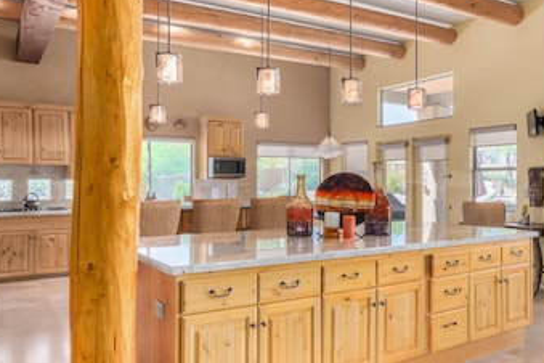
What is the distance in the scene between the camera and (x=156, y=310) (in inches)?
102

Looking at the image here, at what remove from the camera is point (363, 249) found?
2.92m

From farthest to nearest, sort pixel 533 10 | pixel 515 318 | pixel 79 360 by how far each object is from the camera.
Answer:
pixel 533 10 → pixel 515 318 → pixel 79 360

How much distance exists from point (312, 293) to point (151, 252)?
889 mm

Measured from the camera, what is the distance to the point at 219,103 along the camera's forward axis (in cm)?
882

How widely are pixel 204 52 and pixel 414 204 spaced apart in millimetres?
4311

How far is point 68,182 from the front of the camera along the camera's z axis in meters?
7.49

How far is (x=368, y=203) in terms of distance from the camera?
342 cm

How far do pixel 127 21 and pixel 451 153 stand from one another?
6224 millimetres

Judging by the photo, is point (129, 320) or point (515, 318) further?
point (515, 318)

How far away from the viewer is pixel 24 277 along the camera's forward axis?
6594mm

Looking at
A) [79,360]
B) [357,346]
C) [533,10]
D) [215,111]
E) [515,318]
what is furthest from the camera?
[215,111]

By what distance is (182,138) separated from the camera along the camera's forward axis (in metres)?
8.54

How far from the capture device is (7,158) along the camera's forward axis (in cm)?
678

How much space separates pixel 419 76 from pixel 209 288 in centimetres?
659

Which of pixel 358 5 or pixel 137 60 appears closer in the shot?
pixel 137 60

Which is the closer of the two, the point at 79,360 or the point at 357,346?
the point at 79,360

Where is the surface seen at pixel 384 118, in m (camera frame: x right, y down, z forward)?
(1.97, -1.11, 8.89)

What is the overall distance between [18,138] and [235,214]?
3.17 m

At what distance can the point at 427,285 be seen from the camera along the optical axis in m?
3.31

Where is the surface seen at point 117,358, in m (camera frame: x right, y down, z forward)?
(-0.67, 0.77, 2.25)

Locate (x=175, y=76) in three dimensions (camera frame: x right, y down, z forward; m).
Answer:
(-0.70, -0.77, 3.75)

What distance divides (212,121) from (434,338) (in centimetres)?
583
